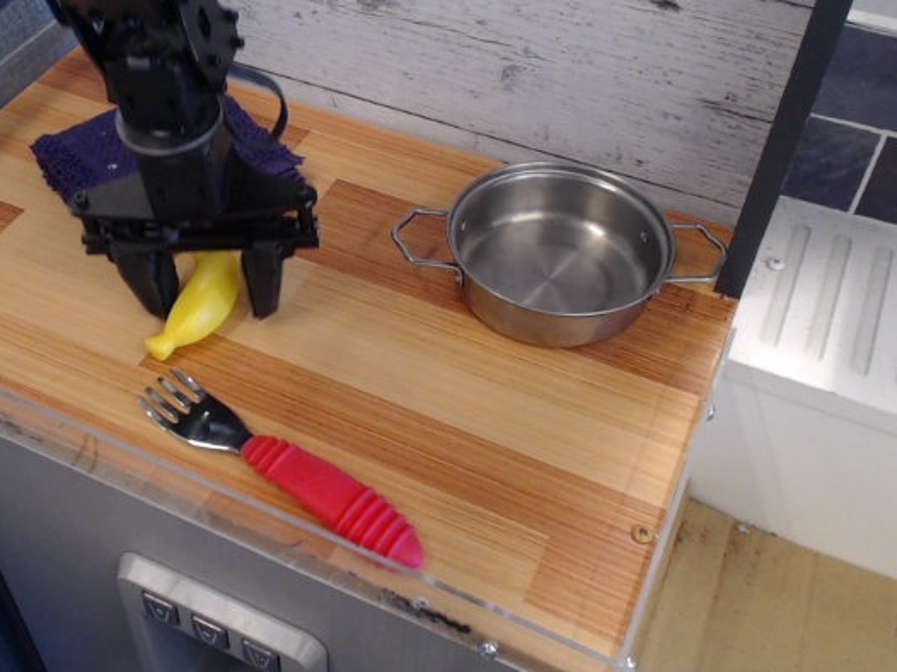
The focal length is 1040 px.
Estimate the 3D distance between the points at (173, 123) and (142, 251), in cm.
7.3
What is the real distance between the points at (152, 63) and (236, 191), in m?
0.080
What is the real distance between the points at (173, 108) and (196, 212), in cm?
5.5
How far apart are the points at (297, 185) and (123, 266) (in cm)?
8.3
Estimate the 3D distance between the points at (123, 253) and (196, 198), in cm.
4.6
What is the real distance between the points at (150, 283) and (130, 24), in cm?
12.0
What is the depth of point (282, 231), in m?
0.433
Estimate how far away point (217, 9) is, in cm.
36.7
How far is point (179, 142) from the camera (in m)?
0.379
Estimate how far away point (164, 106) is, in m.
0.371
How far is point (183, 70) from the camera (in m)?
0.362
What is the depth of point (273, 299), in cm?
45.2
